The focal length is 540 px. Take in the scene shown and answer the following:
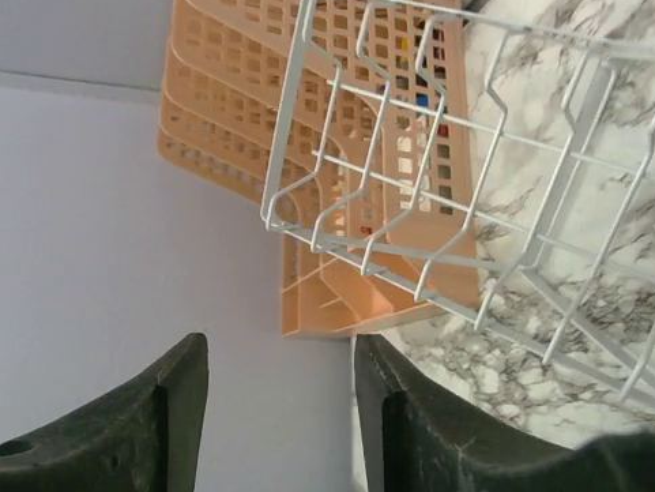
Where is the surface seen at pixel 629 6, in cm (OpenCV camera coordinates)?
(19.6, -15.6, 36.3)

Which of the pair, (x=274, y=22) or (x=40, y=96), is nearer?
(x=274, y=22)

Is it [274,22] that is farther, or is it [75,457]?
[274,22]

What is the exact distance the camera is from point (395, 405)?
9.4 cm

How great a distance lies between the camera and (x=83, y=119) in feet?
2.357

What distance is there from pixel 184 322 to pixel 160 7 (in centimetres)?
37.6

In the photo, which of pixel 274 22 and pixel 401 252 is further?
pixel 274 22

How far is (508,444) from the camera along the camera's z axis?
72 millimetres

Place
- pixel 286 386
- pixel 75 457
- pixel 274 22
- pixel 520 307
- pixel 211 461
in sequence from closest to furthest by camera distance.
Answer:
pixel 75 457 < pixel 520 307 < pixel 274 22 < pixel 211 461 < pixel 286 386

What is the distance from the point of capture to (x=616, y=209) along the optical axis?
0.352 meters

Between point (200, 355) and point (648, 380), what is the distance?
29.1 cm

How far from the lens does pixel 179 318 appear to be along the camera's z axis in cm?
69.5

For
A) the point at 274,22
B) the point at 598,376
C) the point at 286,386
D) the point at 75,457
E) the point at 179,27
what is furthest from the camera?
the point at 286,386

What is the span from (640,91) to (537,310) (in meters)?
0.161

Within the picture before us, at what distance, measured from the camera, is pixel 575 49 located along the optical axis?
403 mm

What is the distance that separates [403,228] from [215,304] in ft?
1.126

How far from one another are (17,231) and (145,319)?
192mm

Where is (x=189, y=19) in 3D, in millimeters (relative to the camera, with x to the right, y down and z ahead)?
(-136, -223, 536)

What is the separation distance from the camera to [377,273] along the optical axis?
0.339 meters

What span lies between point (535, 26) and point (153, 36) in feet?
1.395

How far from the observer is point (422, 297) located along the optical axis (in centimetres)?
32.8

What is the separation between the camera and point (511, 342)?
0.430 meters

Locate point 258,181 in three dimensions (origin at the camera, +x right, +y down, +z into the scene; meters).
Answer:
(-0.101, -0.092, 0.782)
